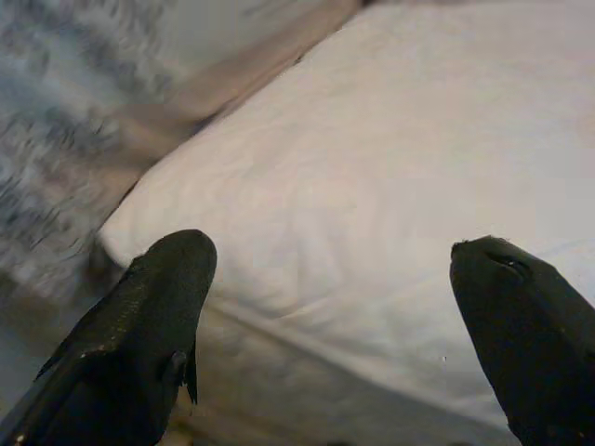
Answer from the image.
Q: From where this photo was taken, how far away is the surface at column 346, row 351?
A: 34.2 centimetres.
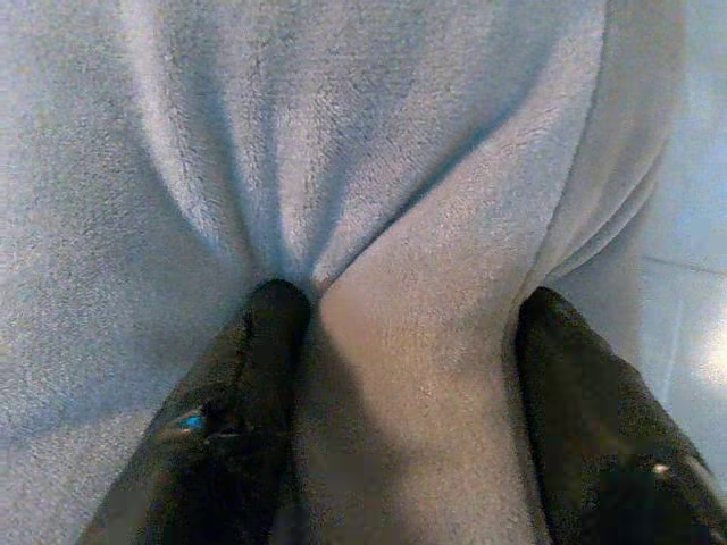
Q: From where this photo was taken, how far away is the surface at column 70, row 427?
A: 7.8 centimetres.
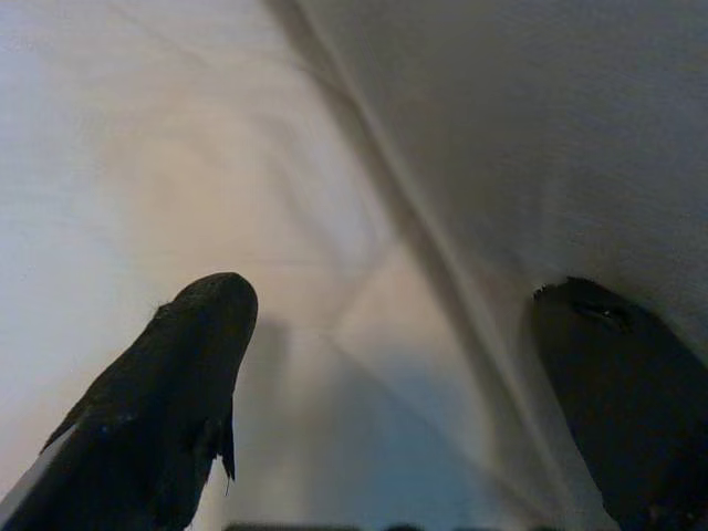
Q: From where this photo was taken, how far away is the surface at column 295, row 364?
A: 15.3 centimetres.
